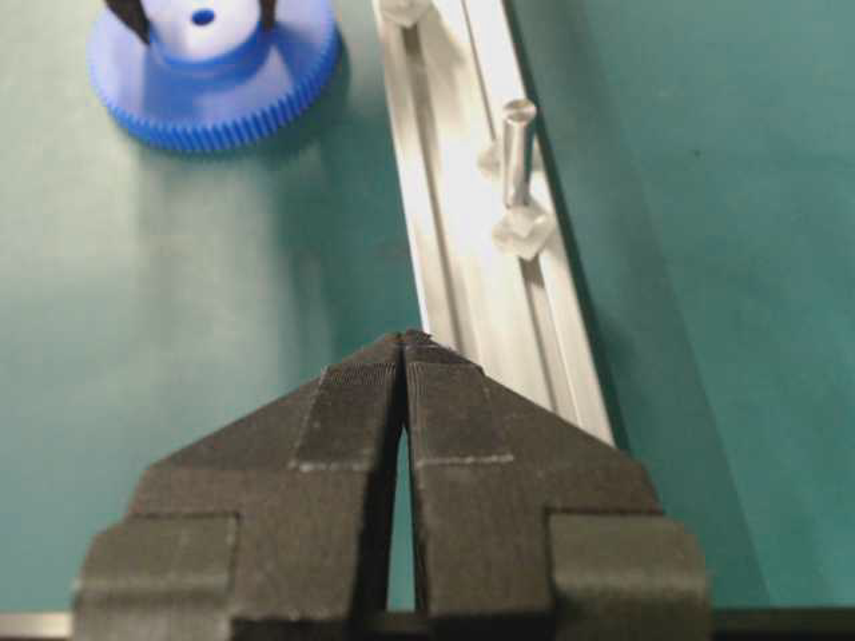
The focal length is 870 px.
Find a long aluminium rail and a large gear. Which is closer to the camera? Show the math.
Long aluminium rail: pixel (441, 254), depth ~ 35.7 cm
Large gear: pixel (214, 95), depth ~ 40.4 cm
Compare the depths: 35.7 < 40.4
Closer to the camera: long aluminium rail
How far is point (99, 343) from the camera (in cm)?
36.8
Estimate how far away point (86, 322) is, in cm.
37.3
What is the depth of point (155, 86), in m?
0.409
